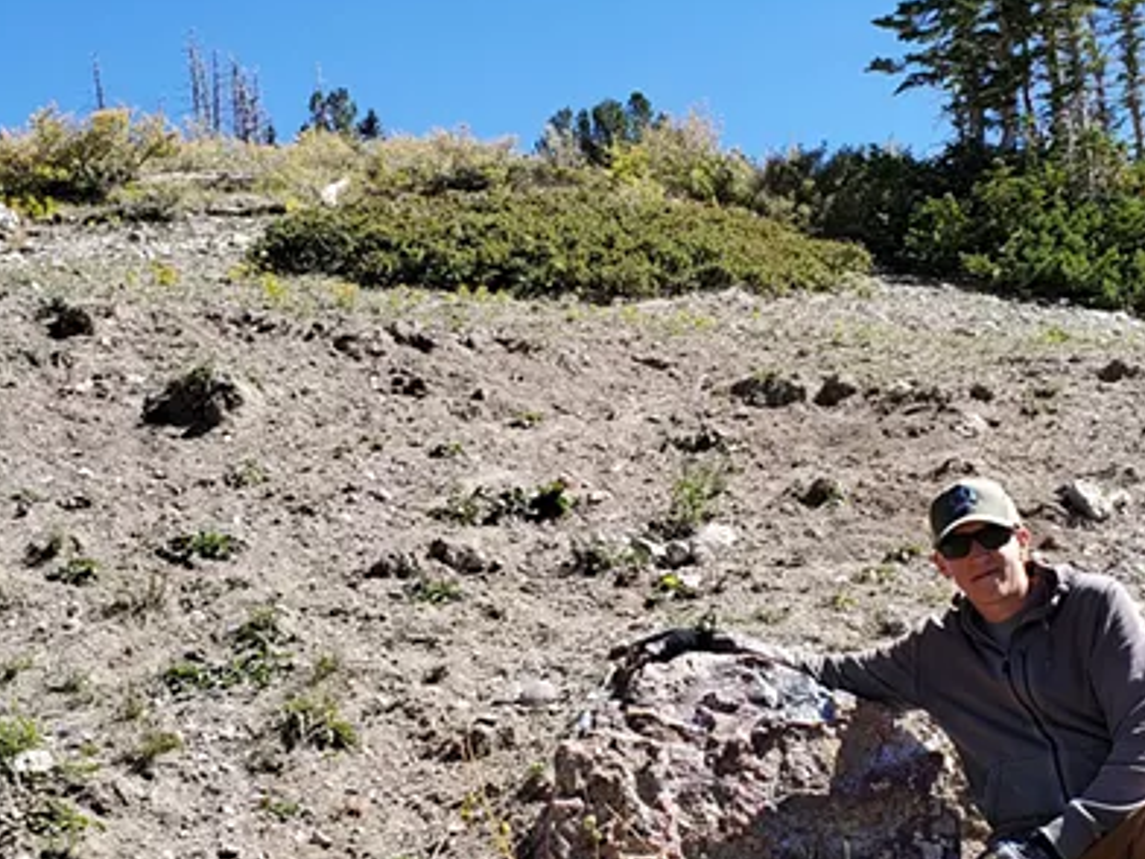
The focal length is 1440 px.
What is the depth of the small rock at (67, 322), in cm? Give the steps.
Edges: (38, 318), (94, 318)
Real span ~ 34.5 cm
Span in the image = 94 - 38 = 56 px
Depth = focal length * real span / span in the image = 1440 * 34.5 / 56 = 887.1 cm
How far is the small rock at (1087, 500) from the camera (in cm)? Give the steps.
Edges: (1056, 489), (1120, 510)
Real span ~ 33.8 cm
Span in the image = sqrt((1120 - 1056)**2 + (510 - 489)**2) = 67 px
Depth = focal length * real span / span in the image = 1440 * 33.8 / 67 = 726.4 cm
